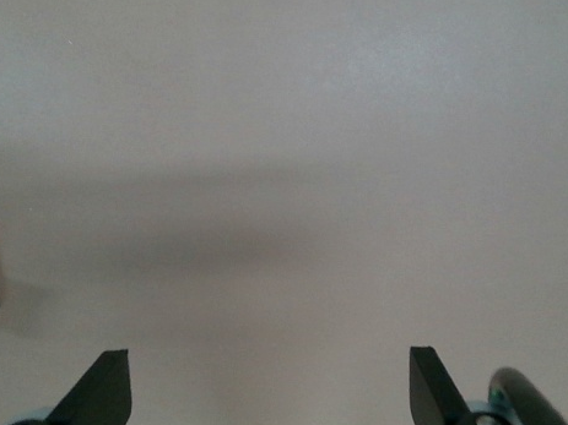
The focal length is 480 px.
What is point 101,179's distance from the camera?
612 mm

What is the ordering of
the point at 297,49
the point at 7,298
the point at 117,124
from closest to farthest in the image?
the point at 297,49 → the point at 117,124 → the point at 7,298

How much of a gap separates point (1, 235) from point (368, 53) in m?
0.529

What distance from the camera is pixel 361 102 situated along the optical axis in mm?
566

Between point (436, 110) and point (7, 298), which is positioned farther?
point (7, 298)

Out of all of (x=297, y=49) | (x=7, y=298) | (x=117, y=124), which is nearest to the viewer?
(x=297, y=49)

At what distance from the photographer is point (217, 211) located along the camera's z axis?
0.610m

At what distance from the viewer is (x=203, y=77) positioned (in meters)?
0.573

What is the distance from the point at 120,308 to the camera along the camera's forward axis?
65.0 centimetres

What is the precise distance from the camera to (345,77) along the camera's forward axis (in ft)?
1.840

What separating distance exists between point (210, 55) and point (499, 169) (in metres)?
0.381

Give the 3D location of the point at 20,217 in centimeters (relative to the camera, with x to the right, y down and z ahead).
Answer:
(-34.4, 0.6, 63.1)

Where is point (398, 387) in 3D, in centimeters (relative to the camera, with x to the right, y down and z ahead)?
(15.4, 23.6, 64.8)

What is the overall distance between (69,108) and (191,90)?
0.518 feet

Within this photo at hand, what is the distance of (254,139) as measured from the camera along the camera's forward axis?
0.586m

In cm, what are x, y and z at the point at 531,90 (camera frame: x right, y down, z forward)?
(29.7, -14.7, 54.8)

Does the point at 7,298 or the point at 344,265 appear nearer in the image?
the point at 344,265

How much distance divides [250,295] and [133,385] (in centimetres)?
21.3

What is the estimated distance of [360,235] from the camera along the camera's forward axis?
60.4 cm

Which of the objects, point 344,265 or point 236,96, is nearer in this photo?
point 236,96

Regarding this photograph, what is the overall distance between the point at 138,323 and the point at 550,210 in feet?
1.818

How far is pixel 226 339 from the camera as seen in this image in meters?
0.649

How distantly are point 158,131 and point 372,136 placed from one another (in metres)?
0.265
